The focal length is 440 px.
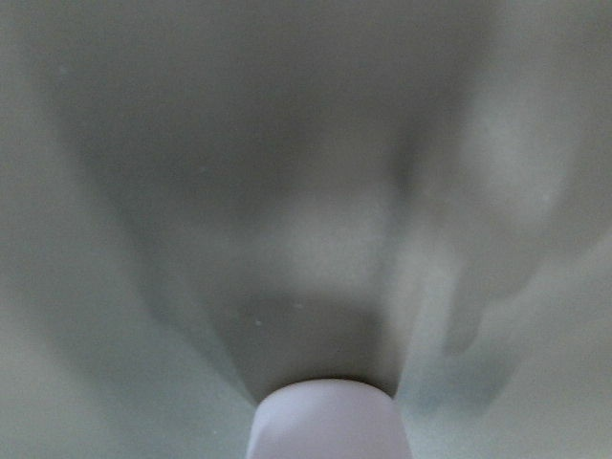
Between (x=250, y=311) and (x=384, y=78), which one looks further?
(x=250, y=311)

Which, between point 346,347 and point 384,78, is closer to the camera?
point 384,78

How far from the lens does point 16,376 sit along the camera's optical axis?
0.16 meters

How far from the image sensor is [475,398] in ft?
0.58

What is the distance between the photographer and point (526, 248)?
0.11 m

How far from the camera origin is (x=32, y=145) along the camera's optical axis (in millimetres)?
90

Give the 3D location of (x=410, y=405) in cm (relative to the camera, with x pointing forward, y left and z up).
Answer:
(18.2, -4.3, -7.3)

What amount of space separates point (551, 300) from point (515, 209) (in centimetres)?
4.4

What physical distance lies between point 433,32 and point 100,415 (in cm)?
19.1

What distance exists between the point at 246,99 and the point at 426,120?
1.39 inches

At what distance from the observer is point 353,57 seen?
0.256ft

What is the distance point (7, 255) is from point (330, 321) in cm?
9.1

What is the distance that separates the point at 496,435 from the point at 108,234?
194 mm

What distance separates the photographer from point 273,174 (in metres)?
0.10

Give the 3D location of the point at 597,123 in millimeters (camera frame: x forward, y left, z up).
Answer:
(88, -58, 21)

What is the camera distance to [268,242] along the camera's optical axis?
0.11 metres

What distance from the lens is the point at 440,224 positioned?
108mm

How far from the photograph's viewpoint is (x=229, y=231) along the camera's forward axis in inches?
4.28

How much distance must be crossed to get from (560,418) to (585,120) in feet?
0.52

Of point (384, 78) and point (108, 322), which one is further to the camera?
point (108, 322)

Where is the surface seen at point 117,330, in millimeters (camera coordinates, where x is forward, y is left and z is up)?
(140, 60, -32)

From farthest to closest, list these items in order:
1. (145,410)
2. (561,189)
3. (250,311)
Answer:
(145,410) → (250,311) → (561,189)

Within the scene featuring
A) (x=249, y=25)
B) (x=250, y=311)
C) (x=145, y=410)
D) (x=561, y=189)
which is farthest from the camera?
(x=145, y=410)
